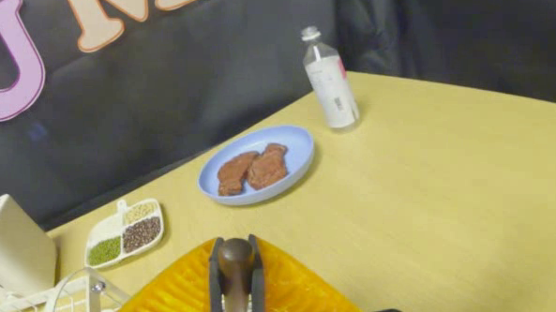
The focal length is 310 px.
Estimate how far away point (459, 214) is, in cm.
24.5
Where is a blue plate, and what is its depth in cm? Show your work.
Pixel: (289, 136)
Endpoints: (201, 189), (313, 144)
Apparent span = sqrt((313 - 201)**2 + (189 - 144)**2) = 121 px
Physical span ~ 20.8 cm
Depth = focal length * physical span / apparent span = 310 * 20.8 / 121 = 53.3 cm
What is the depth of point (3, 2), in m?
0.555
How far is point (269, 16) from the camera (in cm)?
79.9
